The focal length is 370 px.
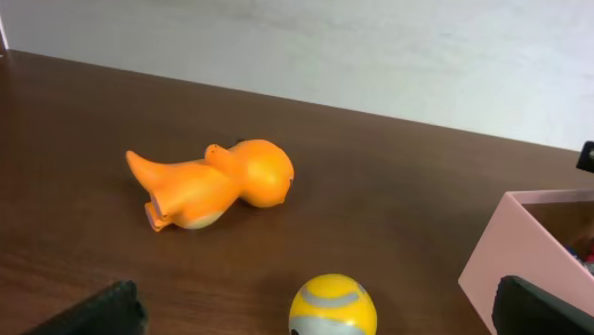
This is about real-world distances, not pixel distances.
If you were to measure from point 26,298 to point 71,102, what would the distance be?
0.336 metres

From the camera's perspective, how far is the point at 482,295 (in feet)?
0.950

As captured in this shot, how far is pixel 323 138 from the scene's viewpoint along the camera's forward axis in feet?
1.724

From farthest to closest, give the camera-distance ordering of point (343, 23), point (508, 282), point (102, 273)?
point (343, 23)
point (102, 273)
point (508, 282)

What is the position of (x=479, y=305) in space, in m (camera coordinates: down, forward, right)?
(0.114, 0.295, 0.150)

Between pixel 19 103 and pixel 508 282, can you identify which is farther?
pixel 19 103

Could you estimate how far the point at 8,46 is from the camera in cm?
65.9

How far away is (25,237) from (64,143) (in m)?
0.154

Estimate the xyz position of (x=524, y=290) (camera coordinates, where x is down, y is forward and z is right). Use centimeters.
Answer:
(2.8, 8.0, 5.2)

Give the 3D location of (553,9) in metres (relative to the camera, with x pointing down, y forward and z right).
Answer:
(-0.226, 0.502, 0.368)

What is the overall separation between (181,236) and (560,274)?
289 mm

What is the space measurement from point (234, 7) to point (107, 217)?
0.375 meters

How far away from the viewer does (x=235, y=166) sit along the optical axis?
0.338m

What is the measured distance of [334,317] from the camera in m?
0.225

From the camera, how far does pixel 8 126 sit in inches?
17.90

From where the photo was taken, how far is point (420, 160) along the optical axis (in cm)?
50.5

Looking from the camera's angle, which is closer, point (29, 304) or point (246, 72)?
point (29, 304)

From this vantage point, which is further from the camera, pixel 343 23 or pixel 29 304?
pixel 343 23

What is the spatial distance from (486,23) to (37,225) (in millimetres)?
597

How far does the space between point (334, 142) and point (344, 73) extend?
0.141 meters

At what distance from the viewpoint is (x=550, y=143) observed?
0.604m

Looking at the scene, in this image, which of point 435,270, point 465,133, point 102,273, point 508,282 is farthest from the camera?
point 465,133

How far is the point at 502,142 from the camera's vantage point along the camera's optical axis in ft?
1.941
